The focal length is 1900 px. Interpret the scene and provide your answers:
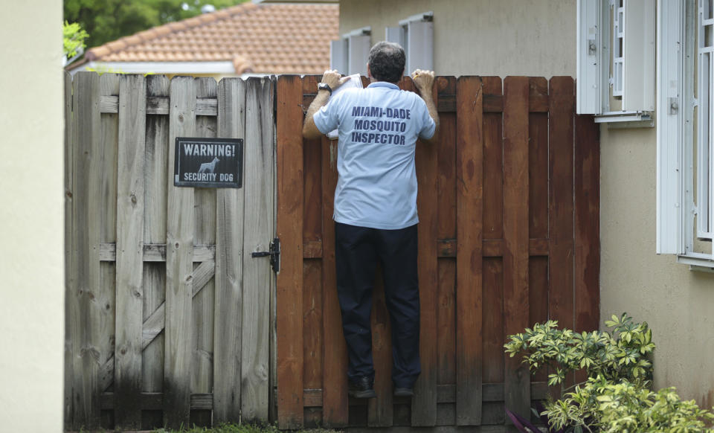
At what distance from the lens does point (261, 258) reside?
1116 centimetres

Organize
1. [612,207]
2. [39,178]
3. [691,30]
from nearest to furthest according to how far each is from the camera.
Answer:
[39,178]
[691,30]
[612,207]

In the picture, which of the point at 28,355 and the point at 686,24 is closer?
the point at 28,355

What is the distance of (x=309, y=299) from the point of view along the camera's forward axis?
11.2 meters

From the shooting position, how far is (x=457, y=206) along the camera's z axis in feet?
37.2

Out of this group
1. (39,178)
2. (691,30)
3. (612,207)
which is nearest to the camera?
(39,178)

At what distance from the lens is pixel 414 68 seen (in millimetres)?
21312

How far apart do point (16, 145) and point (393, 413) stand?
16.4 feet

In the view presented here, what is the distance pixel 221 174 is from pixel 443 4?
9.22m

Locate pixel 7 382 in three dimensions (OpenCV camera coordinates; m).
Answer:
(-1.28, 0.61, 6.94)

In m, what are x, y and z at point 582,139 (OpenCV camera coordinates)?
(1.37, -0.47, 11.48)

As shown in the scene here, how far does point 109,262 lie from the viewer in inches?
433

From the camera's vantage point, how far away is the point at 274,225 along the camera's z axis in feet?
36.6

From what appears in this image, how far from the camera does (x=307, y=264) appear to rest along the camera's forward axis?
11203mm

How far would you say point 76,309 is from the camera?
1091 cm

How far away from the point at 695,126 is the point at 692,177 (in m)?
0.25

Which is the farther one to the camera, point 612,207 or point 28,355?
point 612,207

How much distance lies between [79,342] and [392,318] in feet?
5.92

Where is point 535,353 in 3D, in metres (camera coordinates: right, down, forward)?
(0.99, 0.76, 10.54)

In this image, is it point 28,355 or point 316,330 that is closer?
point 28,355

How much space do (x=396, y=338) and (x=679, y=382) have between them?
6.07 ft

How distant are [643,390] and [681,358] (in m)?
0.70

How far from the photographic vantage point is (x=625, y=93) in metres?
10.3
